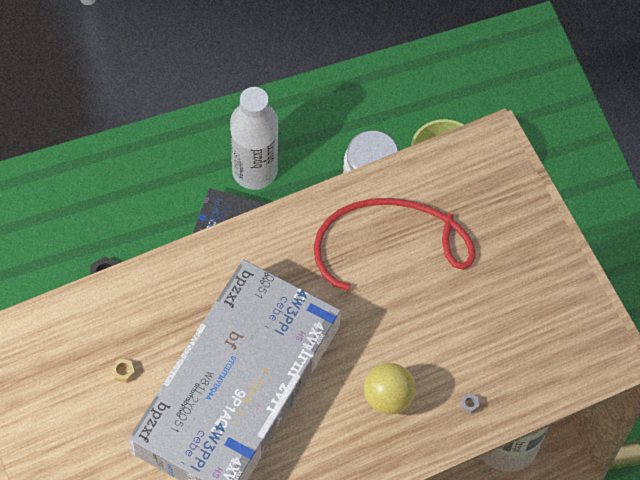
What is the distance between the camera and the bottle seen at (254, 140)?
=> 195 centimetres
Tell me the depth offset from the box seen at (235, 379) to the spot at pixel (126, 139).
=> 70 centimetres
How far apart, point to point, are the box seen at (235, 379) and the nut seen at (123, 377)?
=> 9 centimetres
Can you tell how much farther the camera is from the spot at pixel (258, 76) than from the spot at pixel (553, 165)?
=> 92 centimetres
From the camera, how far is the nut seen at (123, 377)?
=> 141 centimetres
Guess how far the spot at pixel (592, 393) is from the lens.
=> 142 centimetres
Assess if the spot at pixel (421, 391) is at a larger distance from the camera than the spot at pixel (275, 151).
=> no
